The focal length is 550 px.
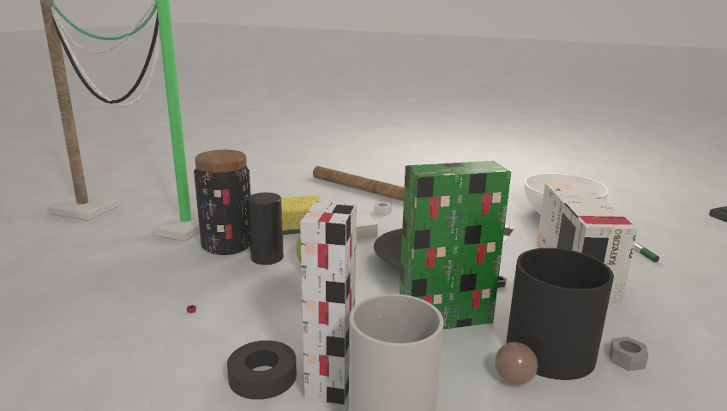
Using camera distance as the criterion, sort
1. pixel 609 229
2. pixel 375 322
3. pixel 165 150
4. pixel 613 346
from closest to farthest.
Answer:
pixel 375 322
pixel 613 346
pixel 609 229
pixel 165 150

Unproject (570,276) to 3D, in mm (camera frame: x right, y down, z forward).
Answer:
(220, 76, 584)

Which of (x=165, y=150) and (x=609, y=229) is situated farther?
(x=165, y=150)

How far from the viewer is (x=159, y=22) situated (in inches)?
29.18

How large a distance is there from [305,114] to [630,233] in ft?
3.89

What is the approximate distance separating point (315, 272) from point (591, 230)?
35.9cm

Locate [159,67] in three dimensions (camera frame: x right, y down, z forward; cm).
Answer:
(-97.8, -66.2, 263.3)

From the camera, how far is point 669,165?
1.23 m

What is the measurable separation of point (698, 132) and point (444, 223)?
1.32 m

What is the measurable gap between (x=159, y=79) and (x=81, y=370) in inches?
77.17

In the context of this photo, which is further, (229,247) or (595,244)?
(229,247)

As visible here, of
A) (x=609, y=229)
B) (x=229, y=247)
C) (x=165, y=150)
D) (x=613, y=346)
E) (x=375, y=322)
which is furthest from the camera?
(x=165, y=150)

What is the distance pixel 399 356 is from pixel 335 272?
91 mm

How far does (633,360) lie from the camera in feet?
1.79

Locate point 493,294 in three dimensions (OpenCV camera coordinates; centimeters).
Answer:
(14.4, 9.8, 61.0)

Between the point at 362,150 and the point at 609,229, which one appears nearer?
the point at 609,229

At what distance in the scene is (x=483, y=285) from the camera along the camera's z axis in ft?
1.98

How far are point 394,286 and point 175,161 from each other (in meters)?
0.38

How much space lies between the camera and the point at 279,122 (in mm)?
1562

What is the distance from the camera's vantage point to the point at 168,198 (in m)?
0.98

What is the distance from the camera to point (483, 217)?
1.875 feet

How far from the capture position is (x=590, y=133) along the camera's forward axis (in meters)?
1.51

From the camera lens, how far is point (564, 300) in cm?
50.5
